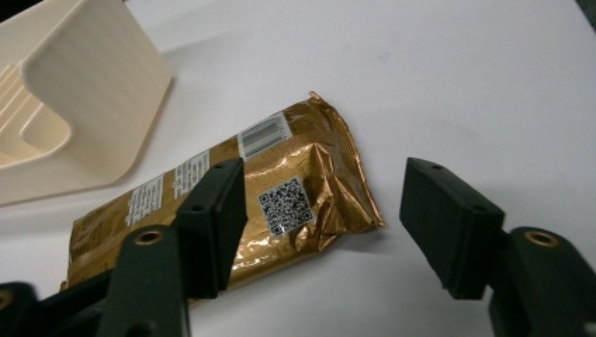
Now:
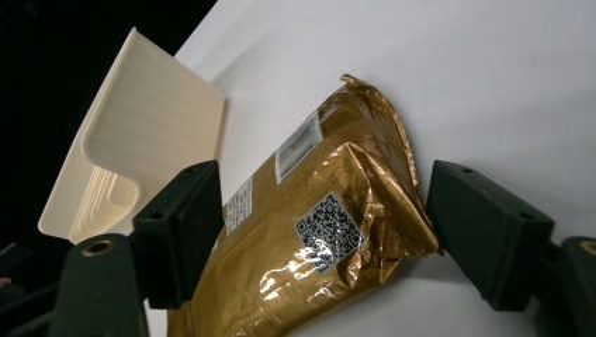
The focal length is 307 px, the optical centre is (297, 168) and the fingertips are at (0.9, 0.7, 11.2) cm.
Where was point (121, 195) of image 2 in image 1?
[42, 134]
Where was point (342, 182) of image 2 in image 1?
[306, 170]
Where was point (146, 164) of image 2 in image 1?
[85, 110]
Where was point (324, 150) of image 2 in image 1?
[293, 144]
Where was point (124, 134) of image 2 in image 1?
[68, 70]
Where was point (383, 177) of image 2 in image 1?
[336, 174]
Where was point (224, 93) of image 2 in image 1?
[172, 71]
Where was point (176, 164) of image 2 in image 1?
[115, 122]
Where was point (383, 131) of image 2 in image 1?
[339, 141]
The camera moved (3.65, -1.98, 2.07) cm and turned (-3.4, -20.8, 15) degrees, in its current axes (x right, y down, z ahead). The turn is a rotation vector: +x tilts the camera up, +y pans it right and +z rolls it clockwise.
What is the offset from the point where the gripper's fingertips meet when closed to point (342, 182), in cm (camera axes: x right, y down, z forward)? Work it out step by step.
Match in image 1: (306, 170)
Lens distortion: small
Corrected for the turn = (306, 170) rotated by (3.4, 20.8, -15) degrees = (421, 133)
Shift in x = 421 - 342 = 79 px
Pixels from centre = 421 - 297 = 124 px
Depth = (focal length * move right - pixels from centre * move ahead) / shift = (307 * 3.65 - 124 * 2.07) / 79 = (1120.55 - 256.68) / 79 = 863.87 / 79 = 10.9 cm
Right of the camera = (x - centre x) * depth / focal length = (342 - 297) * 10.9 / 307 = 1.6 cm
Down from the camera = (y - centre y) * depth / focal length = (182 - 168) * 10.9 / 307 = 0.5 cm
Offset = (right, down, depth) - fingertips = (1.6, 0.5, 10.9) - (0.9, 0.7, 11.2) = (0.7, -0.2, -0.3) cm
Would the fingertips close on that exact spot? yes
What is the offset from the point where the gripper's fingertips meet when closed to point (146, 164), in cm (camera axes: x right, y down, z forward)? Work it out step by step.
Match in image 1: (85, 110)
Lens distortion: small
Corrected for the turn = (85, 110) rotated by (3.4, 20.8, -15) degrees = (211, 137)
Shift in x = 211 - 146 = 65 px
Pixels from centre = 211 - 297 = -86 px
Depth = (focal length * move right - pixels from centre * move ahead) / shift = (307 * 3.65 - (-86) * 2.07) / 65 = (1120.55 - (-178.02)) / 65 = 1298.57 / 65 = 20.0 cm
Right of the camera = (x - centre x) * depth / focal length = (146 - 297) * 20.0 / 307 = -9.8 cm
Down from the camera = (y - centre y) * depth / focal length = (164 - 168) * 20.0 / 307 = -0.3 cm
Offset = (right, down, depth) - fingertips = (-9.8, -0.3, 20.0) - (0.9, 0.7, 11.2) = (-10.7, -1.0, 8.8) cm
Would the fingertips close on that exact spot? no
